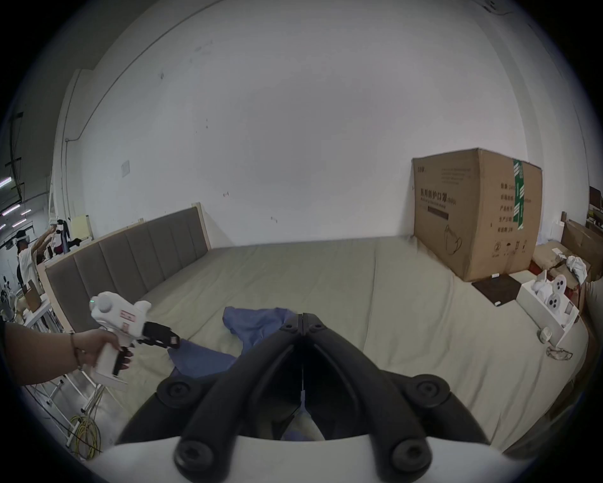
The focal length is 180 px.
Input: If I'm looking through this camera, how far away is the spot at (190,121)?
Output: 1034 millimeters
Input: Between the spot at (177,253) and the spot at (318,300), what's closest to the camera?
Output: The spot at (318,300)
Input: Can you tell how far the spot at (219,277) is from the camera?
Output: 828 millimeters
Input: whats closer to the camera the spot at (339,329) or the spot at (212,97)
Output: The spot at (339,329)
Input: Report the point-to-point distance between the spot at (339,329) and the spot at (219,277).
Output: 642 millimeters
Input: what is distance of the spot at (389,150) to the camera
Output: 931 millimeters
